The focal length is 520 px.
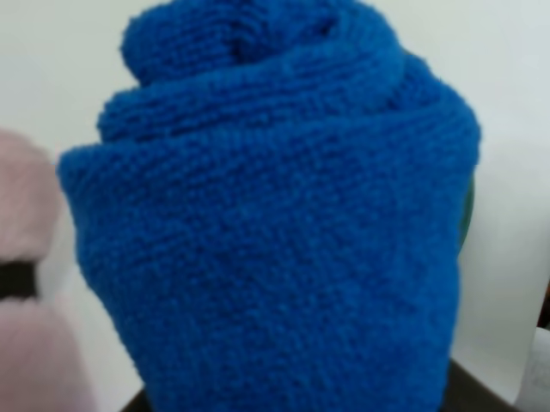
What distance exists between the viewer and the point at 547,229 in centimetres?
38.2

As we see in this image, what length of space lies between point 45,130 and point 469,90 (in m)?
0.309

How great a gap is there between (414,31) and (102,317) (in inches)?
12.19

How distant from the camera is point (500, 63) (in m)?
0.413

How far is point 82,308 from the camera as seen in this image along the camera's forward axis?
1.086 feet

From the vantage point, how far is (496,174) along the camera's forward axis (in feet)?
1.273

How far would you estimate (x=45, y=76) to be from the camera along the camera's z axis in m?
0.366

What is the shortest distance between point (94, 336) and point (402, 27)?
31.6 cm

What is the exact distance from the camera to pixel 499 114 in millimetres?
401

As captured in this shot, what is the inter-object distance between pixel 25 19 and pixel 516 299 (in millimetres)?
399

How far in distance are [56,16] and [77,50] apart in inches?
1.17

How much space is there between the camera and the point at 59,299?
0.330 metres

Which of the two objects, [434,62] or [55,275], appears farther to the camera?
[434,62]

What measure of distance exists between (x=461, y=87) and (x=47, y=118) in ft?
0.990

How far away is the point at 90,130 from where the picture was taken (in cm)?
36.1

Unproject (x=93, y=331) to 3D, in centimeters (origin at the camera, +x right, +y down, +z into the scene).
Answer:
(-11.3, 8.0, 32.8)

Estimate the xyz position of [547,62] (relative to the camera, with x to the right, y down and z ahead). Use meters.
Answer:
(0.217, -0.112, 0.417)

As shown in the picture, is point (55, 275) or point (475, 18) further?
point (475, 18)

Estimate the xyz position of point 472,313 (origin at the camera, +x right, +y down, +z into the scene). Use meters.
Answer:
(0.137, 0.077, 0.364)

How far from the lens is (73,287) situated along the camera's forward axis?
1.093 ft
